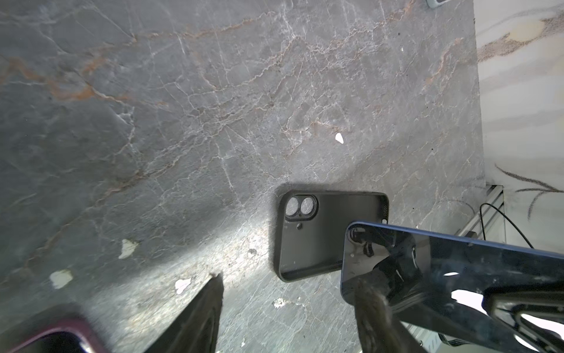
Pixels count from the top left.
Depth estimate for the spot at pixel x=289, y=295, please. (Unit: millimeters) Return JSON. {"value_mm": 179}
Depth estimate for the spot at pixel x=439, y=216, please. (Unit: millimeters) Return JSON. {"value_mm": 327}
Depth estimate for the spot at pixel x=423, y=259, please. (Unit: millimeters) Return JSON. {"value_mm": 152}
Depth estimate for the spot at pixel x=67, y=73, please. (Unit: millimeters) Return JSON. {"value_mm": 104}
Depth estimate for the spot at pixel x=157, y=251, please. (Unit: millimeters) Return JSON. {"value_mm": 126}
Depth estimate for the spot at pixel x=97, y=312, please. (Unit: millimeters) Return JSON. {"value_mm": 112}
